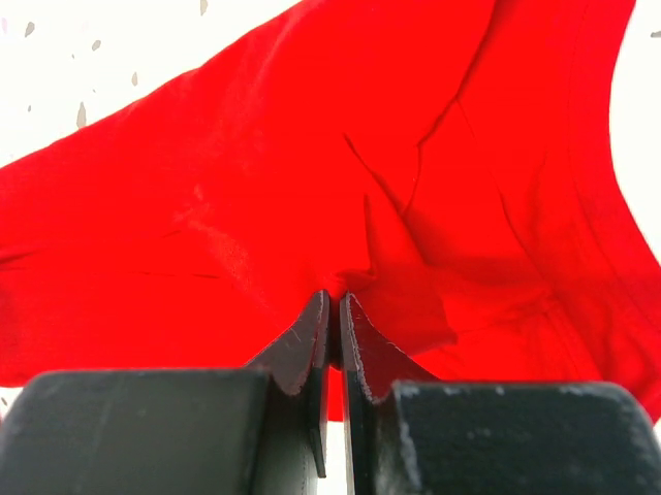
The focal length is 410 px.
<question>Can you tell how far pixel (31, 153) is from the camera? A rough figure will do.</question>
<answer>Approximately 36 cm</answer>
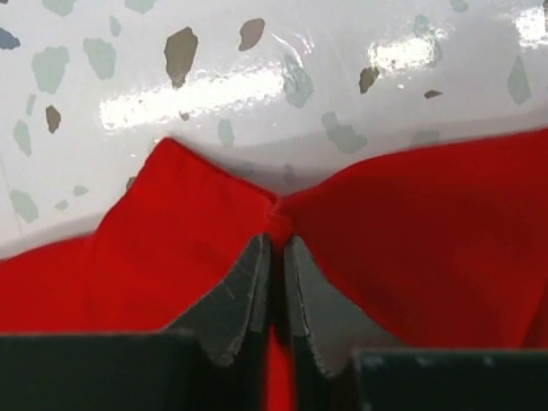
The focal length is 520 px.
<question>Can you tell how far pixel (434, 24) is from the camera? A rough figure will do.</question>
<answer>Approximately 17 cm</answer>
